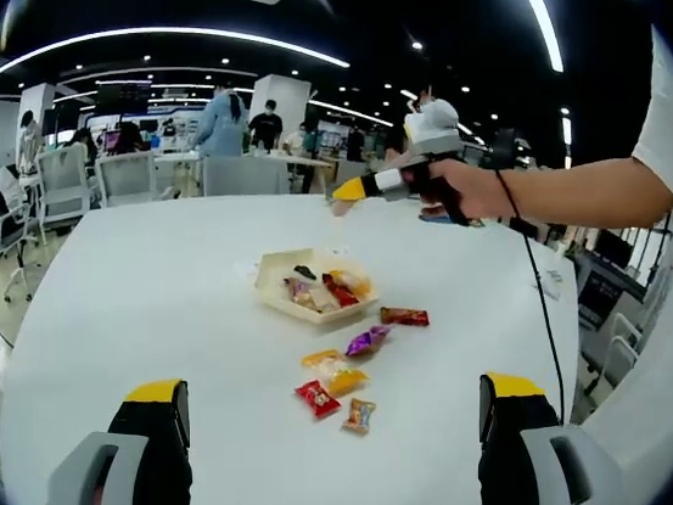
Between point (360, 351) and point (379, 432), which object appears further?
point (360, 351)

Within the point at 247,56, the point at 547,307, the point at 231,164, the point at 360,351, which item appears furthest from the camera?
the point at 247,56

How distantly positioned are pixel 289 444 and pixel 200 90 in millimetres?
7153

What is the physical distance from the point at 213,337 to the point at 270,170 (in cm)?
103.6

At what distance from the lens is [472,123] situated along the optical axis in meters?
5.129

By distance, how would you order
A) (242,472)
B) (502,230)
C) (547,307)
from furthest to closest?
(502,230) → (547,307) → (242,472)

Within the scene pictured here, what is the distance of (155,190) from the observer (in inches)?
54.50

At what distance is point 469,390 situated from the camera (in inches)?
10.82

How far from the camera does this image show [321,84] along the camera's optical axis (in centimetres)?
526.8

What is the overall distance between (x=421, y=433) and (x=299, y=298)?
25.5 centimetres

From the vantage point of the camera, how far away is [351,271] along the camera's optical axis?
0.497 m

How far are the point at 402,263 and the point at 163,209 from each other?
0.753 metres

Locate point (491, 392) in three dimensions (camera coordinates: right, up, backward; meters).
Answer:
(0.064, -0.056, -0.080)

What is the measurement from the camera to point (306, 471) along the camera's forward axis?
164 millimetres

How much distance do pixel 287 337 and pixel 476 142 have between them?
6.779m

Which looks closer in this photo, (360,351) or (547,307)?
(360,351)

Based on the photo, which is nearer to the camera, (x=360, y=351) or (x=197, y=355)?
(x=197, y=355)

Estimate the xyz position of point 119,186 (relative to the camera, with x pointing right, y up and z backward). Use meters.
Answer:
(-1.448, 0.458, -1.238)

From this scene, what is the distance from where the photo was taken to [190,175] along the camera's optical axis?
3180 mm

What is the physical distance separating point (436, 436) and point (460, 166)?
31.5 centimetres

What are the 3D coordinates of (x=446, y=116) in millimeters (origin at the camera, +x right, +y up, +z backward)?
(137, 170, -268)

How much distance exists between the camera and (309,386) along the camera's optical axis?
0.248m

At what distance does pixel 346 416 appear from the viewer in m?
0.229
